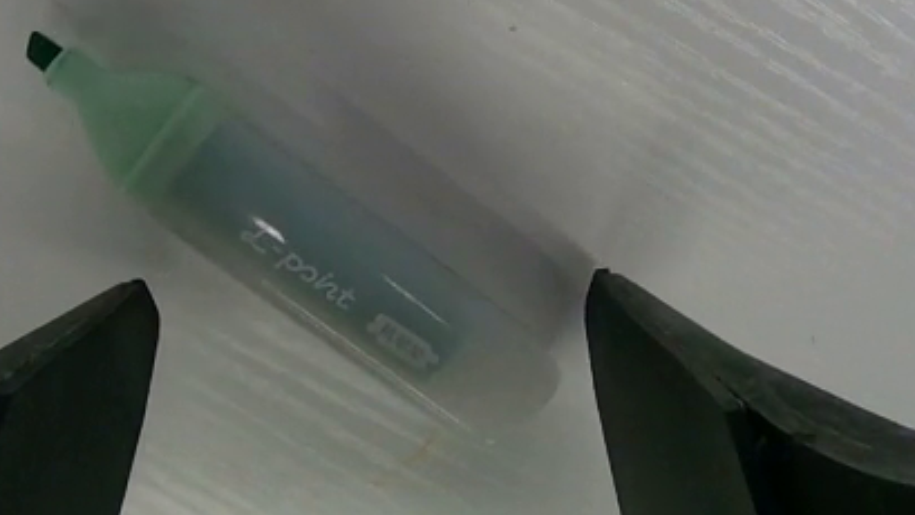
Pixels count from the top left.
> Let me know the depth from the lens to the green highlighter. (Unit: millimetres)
147
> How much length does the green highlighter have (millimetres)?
111
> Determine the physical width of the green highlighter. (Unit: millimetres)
24
